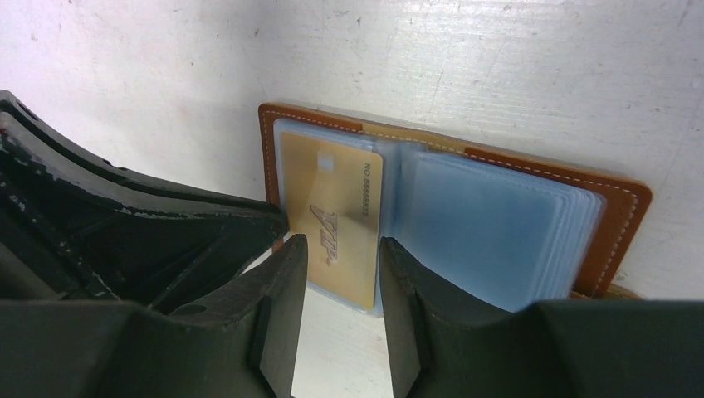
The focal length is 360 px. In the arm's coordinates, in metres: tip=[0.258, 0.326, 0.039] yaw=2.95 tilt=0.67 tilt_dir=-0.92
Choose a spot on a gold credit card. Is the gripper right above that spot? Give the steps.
Gold credit card: at (330, 176)
Where the gripper would land: (363, 223)
Error right in the image ≈ -0.017 m
Error up in the image ≈ 0.019 m
Image right, in the arm's axes = (cos(yaw), sin(yaw)) = (cos(2.95), sin(2.95)) = (-0.982, 0.190)
Image up, in the arm's axes = (-sin(yaw), cos(yaw)) = (-0.190, -0.982)
Move = error right * image right + error up * image up = -0.017 * (-0.982, 0.190) + 0.019 * (-0.190, -0.982) = (0.013, -0.022) m
Target = tip + move = (0.258, 0.326) + (0.013, -0.022) = (0.271, 0.304) m
Distance to move = sqrt(0.013^2 + (-0.022)^2) = 0.026 m
Lined up (within 0.02 m)? 0.026 >= 0.02, so no
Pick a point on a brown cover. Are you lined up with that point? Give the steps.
Brown cover: at (627, 194)
Where the gripper would land: (363, 223)
Error right in the image ≈ 0.092 m
Error up in the image ≈ 0.032 m
Image right, in the arm's axes = (cos(yaw), sin(yaw)) = (cos(2.95), sin(2.95)) = (-0.982, 0.190)
Image up, in the arm's axes = (-sin(yaw), cos(yaw)) = (-0.190, -0.982)
Move = error right * image right + error up * image up = 0.092 * (-0.982, 0.190) + 0.032 * (-0.190, -0.982) = (-0.096, -0.014) m
Target = tip + move = (0.258, 0.326) + (-0.096, -0.014) = (0.162, 0.312) m
Distance to move = sqrt((-0.096)^2 + (-0.014)^2) = 0.097 m
Lined up (within 0.02 m)? 0.097 >= 0.02, so no
